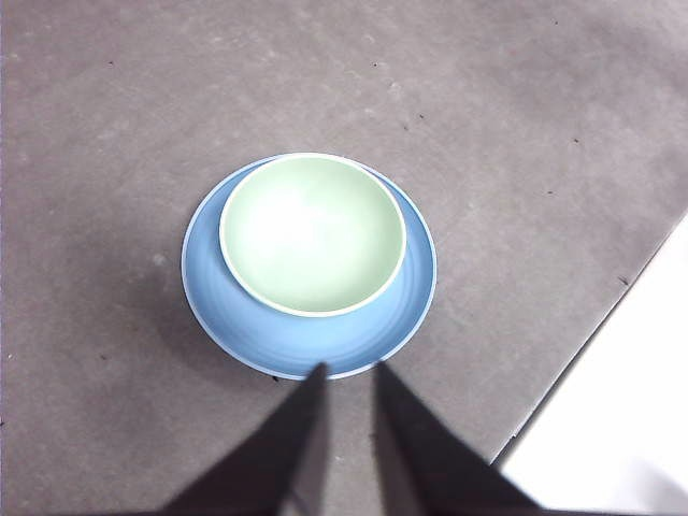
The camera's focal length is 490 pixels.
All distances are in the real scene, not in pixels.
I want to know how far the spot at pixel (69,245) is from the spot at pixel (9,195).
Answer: 2.8 inches
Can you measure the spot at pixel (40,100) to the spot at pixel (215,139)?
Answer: 6.4 inches
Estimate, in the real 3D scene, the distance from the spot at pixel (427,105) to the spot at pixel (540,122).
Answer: 4.9 inches
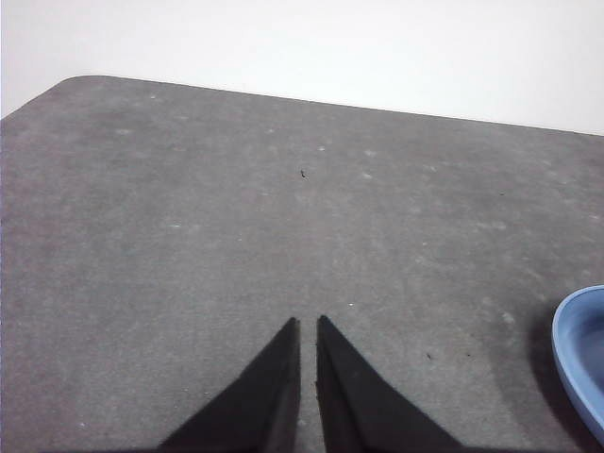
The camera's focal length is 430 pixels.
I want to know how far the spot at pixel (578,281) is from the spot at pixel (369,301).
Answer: 7.9 inches
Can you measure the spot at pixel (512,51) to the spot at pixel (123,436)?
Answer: 29.3 inches
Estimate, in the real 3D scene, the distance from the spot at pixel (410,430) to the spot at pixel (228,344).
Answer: 8.3 inches
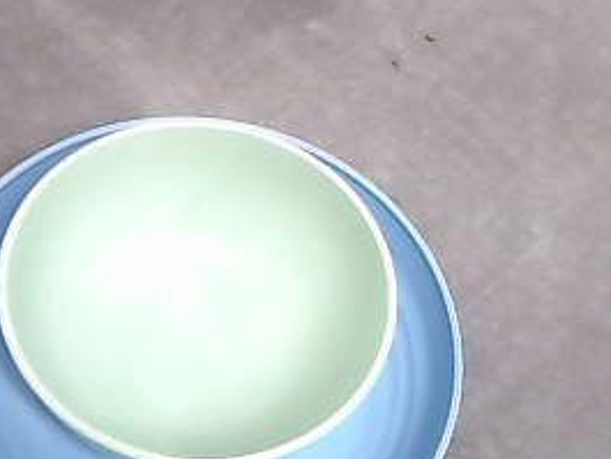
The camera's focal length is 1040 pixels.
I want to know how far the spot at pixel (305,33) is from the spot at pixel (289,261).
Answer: 5.6 inches
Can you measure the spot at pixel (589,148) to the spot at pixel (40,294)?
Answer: 10.4 inches
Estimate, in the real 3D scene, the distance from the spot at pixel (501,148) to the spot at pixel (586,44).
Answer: 3.3 inches
